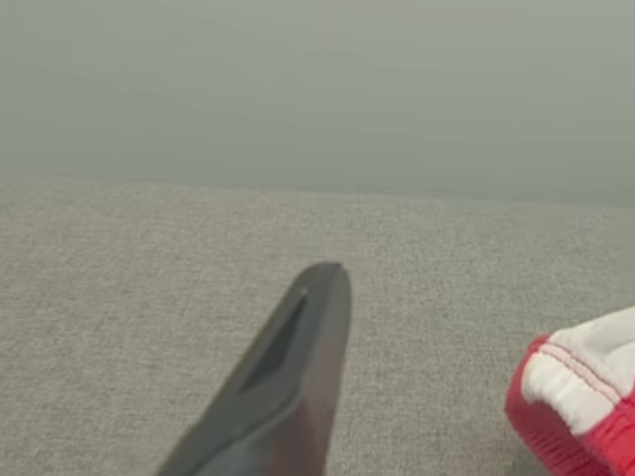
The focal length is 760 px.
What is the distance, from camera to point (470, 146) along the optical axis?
25.74 inches

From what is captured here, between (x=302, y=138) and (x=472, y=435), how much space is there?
0.461 metres

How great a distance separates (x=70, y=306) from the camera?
0.979ft

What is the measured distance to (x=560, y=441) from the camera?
18.2 centimetres

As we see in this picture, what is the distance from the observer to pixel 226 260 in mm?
325

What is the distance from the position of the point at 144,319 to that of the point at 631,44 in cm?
47.6

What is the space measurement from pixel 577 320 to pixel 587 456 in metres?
0.113

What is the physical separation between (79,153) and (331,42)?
230mm

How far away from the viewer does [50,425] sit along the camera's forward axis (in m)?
0.246

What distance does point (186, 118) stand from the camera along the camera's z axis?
0.664m

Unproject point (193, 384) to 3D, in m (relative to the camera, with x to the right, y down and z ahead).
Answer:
(-0.037, 0.046, 0.259)

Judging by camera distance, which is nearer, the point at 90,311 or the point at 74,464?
the point at 74,464

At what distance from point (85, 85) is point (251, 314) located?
423mm

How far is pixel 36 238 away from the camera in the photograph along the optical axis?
0.344 metres

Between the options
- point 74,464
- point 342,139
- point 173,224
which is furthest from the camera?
point 342,139

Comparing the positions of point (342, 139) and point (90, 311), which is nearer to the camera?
point (90, 311)

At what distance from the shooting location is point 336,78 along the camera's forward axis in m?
0.634

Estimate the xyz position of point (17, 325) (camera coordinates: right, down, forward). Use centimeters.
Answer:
(-9.8, 3.0, 28.9)

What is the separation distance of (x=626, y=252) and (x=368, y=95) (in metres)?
0.345

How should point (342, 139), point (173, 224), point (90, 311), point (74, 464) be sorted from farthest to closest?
point (342, 139), point (173, 224), point (90, 311), point (74, 464)

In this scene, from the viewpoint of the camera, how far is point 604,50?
597 millimetres

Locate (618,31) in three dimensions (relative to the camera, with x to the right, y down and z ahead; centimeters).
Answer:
(24.5, -17.2, 58.7)
